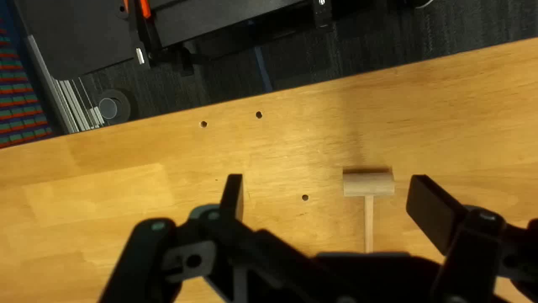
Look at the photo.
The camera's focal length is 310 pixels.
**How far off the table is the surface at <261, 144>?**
0.0cm

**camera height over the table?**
40.2cm

